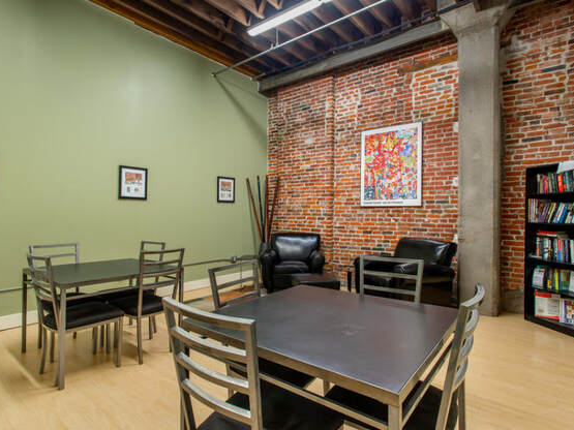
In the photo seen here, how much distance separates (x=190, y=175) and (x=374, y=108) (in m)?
3.07

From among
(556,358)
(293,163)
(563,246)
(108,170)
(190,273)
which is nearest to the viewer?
(556,358)

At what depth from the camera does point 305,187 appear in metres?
5.88

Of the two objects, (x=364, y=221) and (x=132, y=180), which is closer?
(x=132, y=180)

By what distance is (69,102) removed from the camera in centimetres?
370

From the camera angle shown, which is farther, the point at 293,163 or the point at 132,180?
the point at 293,163

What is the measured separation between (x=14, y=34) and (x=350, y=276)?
4547 mm

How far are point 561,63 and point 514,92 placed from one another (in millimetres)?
491

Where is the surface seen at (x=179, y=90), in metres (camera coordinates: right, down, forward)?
(-1.63, -1.89, 4.86)

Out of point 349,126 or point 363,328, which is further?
point 349,126

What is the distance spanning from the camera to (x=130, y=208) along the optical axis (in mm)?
4267

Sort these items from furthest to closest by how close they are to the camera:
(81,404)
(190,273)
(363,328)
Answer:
(190,273)
(81,404)
(363,328)

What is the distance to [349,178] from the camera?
5363 mm

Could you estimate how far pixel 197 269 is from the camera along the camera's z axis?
16.7 feet

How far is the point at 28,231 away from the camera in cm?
341

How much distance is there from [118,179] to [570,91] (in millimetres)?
5478

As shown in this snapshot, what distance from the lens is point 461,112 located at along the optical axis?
4048 millimetres

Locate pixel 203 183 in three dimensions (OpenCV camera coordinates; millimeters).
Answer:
(-1365, -512, 5226)

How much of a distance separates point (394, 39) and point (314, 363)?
4.88 metres

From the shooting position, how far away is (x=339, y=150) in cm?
547

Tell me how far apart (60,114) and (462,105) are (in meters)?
4.78

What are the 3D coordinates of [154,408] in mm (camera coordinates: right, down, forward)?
(-823, 1204, 1989)

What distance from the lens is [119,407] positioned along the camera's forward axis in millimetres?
1995
